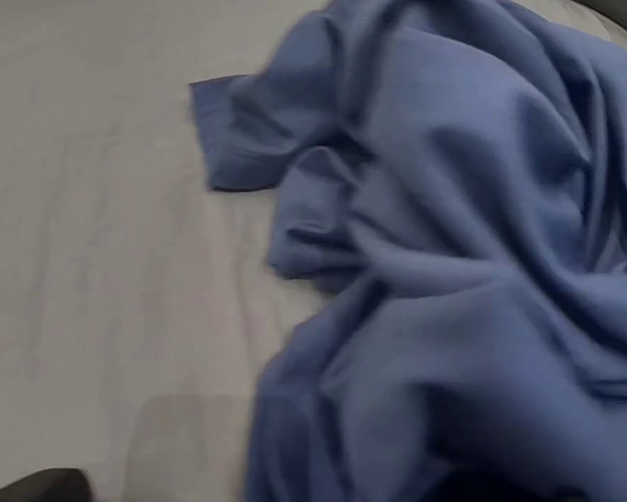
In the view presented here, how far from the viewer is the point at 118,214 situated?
15.7cm

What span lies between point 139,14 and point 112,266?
13.27 inches

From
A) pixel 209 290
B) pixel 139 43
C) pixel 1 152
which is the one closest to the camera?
pixel 209 290

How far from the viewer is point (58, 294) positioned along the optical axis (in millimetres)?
129

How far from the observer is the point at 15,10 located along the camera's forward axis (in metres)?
0.43

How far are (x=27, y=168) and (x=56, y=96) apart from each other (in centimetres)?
8.5

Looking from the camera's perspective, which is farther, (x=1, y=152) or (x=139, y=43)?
(x=139, y=43)

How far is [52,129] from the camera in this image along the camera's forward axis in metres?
0.20

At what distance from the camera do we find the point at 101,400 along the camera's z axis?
107 mm

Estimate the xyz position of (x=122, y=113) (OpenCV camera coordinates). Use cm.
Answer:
(-10.9, -8.4, 21.0)

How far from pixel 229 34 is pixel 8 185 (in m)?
0.21

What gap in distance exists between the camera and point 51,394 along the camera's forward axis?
4.15 inches

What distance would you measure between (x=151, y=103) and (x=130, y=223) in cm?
10.1

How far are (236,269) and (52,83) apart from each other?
0.763 ft

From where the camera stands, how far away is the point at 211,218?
15.9 centimetres

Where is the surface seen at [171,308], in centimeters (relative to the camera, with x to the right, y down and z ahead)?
(-4.9, 1.9, 13.0)

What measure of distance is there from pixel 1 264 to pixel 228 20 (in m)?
0.29

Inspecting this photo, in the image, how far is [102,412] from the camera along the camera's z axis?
10.5 centimetres

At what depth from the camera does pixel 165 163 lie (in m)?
0.18

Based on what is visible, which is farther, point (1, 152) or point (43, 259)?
point (1, 152)

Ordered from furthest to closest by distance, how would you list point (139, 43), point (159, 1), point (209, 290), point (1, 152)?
1. point (159, 1)
2. point (139, 43)
3. point (1, 152)
4. point (209, 290)

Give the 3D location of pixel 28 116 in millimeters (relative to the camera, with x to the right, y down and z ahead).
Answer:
(-183, -95, 211)
